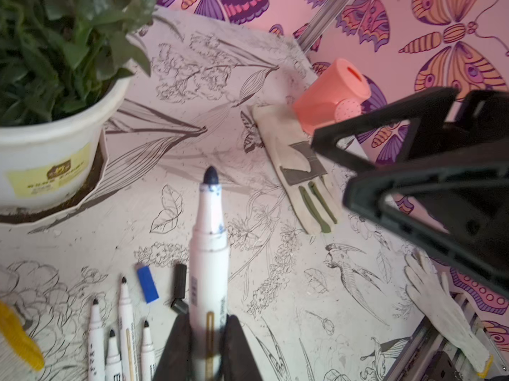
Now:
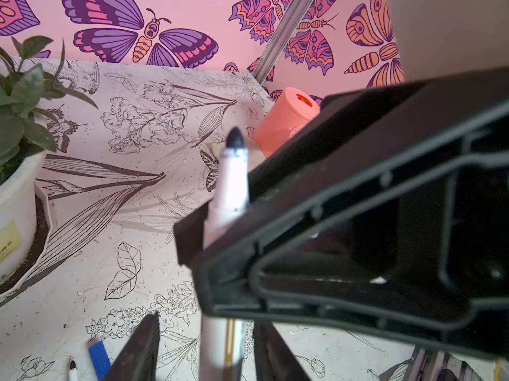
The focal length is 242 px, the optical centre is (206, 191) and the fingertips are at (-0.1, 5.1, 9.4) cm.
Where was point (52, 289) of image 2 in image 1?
[106, 214]
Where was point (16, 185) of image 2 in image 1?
[112, 103]
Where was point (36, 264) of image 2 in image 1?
[94, 190]
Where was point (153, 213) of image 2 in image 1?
[194, 163]
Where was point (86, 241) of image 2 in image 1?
[135, 178]
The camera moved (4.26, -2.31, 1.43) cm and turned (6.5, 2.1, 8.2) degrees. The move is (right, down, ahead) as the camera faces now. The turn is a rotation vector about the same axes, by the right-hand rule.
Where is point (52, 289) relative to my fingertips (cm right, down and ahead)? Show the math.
In image 1: (106, 214)
Lens distortion: small
With the camera's turn undone = (106, 214) rotated by (-6.5, -2.1, -8.2) degrees = (100, 258)
Shift in x = 100 - 52 = 48 px
Pixels from centre = 100 - 206 = -106 px
Depth = (focal length * move right - pixels from centre * move ahead) / shift = (242 * 4.26 - (-106) * 1.43) / 48 = (1030.92 - (-151.58)) / 48 = 1182.5 / 48 = 24.6 cm
Right of the camera ~ -15.6 cm
Down from the camera ~ 9.3 cm
From the fingertips = (right, down, depth) - fingertips = (-15.6, 9.3, 24.6) - (-0.1, 5.1, 9.4) = (-15.5, 4.2, 15.2) cm
Between the fingers? no
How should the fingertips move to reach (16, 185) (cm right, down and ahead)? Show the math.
In image 1: (112, 103)
Lens distortion: small
With the camera's turn undone = (112, 103) rotated by (-6.5, -2.1, -8.2) degrees = (95, 146)
Shift in x = 95 - 16 = 79 px
Pixels from centre = 95 - 206 = -111 px
Depth = (focal length * move right - pixels from centre * move ahead) / shift = (242 * 4.26 - (-111) * 1.43) / 79 = (1030.92 - (-158.73)) / 79 = 1189.65 / 79 = 15.1 cm
Right of the camera = (x - centre x) * depth / focal length = (16 - 206) * 15.1 / 242 = -11.9 cm
Down from the camera = (y - centre y) * depth / focal length = (185 - 191) * 15.1 / 242 = -0.4 cm
From the fingertips = (right, down, depth) - fingertips = (-11.9, -0.4, 15.1) - (-0.1, 5.1, 9.4) = (-11.8, -5.5, 5.7) cm
Between the fingers? no
